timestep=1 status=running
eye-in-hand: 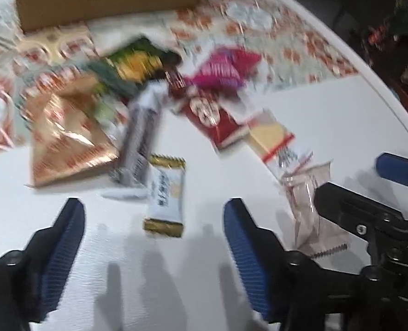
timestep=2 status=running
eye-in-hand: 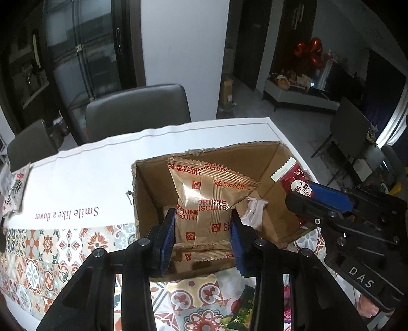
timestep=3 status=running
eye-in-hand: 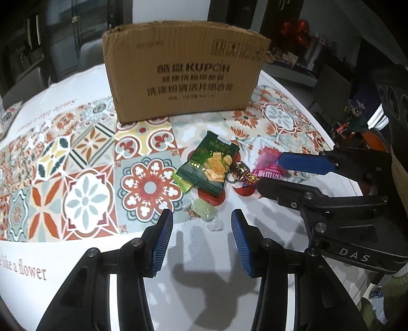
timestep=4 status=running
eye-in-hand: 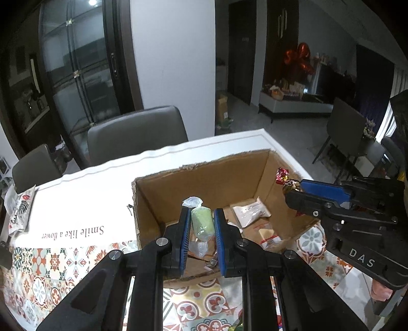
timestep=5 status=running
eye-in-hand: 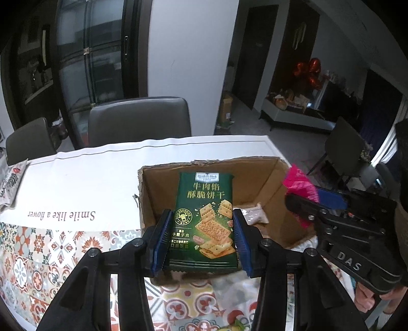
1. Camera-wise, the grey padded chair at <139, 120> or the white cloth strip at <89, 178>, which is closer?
The white cloth strip.
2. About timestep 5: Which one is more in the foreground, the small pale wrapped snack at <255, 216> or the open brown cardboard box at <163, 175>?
The open brown cardboard box.
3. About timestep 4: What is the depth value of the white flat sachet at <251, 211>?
Approx. 301 mm.
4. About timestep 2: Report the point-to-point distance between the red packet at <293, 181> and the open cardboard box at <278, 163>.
Approx. 146 mm.
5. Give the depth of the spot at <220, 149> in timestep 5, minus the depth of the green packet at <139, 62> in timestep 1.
265 mm.
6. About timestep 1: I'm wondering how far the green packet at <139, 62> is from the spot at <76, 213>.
Approx. 168 mm.
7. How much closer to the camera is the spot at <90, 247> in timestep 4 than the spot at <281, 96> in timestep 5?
1590 mm.
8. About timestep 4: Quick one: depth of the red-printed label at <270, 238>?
Approx. 274 mm.
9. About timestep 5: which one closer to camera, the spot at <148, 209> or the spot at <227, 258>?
The spot at <227, 258>.
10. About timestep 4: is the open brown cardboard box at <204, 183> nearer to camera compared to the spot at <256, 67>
Yes.
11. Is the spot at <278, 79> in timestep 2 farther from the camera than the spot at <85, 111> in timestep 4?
Yes.
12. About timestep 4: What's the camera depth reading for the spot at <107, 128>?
Approx. 469 mm.
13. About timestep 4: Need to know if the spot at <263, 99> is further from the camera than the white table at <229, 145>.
Yes.
